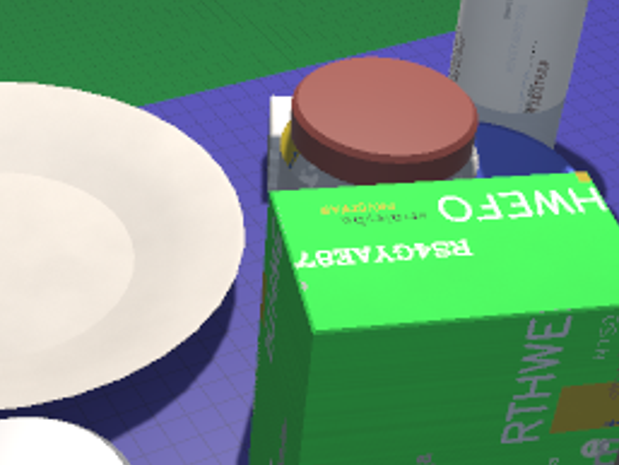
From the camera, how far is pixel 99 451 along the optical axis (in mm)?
488

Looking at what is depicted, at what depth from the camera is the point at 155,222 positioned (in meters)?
0.64

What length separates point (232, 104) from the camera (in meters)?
0.73

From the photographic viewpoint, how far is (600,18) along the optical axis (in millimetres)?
840

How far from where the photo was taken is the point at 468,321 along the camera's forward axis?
381mm
